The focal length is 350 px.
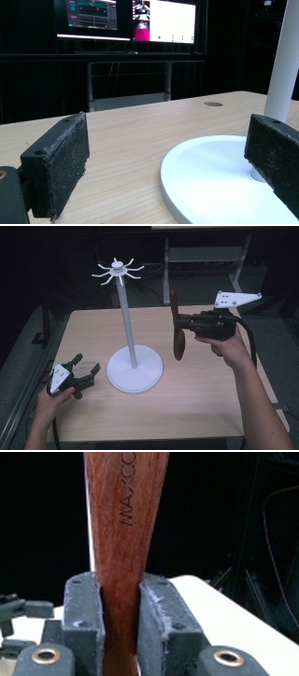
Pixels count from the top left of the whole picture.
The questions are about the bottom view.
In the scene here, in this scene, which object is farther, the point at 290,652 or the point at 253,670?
the point at 290,652

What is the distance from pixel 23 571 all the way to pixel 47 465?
37.1cm

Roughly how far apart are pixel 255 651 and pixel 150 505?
515 millimetres

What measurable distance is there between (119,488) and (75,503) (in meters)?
1.12

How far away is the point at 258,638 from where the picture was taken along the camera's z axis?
1.903ft

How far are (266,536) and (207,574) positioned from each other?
0.921 ft

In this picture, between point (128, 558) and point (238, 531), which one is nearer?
point (128, 558)

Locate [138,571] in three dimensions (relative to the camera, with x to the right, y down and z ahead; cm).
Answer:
(-0.3, 0.2, 9.0)

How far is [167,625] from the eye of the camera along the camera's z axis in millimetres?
75

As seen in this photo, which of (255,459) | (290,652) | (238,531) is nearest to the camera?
(290,652)

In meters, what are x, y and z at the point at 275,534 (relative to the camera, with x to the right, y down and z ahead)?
(0.489, -0.116, 1.503)

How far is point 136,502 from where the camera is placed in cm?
8.2

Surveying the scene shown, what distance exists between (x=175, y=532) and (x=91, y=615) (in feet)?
4.46

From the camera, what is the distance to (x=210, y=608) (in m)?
0.65

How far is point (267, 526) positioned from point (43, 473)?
93.0 cm

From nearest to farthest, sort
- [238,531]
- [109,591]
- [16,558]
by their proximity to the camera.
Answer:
[109,591] < [16,558] < [238,531]

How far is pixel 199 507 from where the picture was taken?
142.9cm

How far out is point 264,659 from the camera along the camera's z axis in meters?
0.54

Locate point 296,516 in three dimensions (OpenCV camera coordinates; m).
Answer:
(0.530, -0.172, 1.411)

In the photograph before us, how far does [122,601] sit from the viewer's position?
92 millimetres

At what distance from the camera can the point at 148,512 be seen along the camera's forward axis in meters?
0.08

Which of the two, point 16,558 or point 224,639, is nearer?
point 224,639

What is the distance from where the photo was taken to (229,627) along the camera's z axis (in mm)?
600
